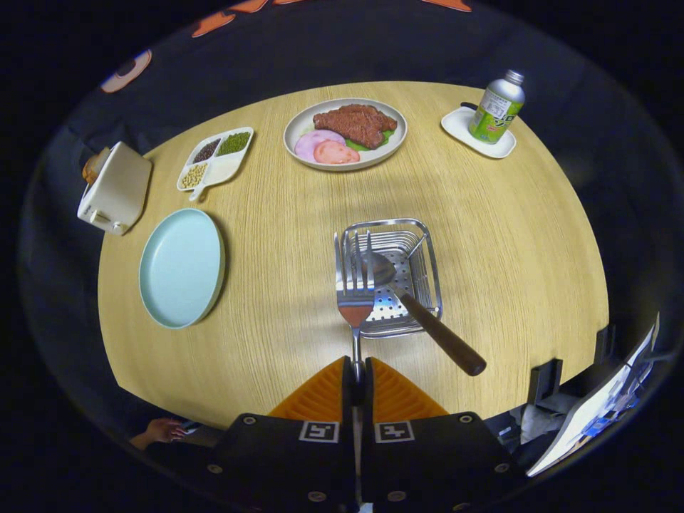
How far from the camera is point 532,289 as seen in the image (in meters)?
0.24

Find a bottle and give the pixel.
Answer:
[497,107]

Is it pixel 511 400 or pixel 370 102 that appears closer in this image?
pixel 511 400

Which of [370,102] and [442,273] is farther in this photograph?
[370,102]

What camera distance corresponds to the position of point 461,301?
258 millimetres

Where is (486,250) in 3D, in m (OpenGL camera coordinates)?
(0.189, 0.011, -0.265)

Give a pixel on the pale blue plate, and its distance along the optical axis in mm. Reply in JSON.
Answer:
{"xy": [181, 267], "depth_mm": 320}

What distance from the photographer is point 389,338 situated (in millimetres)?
258

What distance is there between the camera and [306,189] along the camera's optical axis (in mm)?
326

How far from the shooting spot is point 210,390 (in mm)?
272

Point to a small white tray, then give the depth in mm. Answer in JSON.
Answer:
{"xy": [460, 128], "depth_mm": 302}

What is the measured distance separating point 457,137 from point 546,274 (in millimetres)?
281

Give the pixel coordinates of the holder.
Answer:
[417, 285]

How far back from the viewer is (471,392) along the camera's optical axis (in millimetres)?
221

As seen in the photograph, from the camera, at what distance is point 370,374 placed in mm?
111

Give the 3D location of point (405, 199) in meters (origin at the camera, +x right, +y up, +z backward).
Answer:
(0.084, 0.089, -0.297)

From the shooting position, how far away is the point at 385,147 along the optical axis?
1.026 ft

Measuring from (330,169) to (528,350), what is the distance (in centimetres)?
41.2

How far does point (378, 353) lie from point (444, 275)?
0.14 m

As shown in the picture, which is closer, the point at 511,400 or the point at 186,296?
the point at 511,400

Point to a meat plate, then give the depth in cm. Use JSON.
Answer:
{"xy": [345, 133], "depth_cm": 32.1}

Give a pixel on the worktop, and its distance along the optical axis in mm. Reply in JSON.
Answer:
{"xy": [511, 235], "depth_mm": 262}

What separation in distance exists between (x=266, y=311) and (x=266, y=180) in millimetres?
229
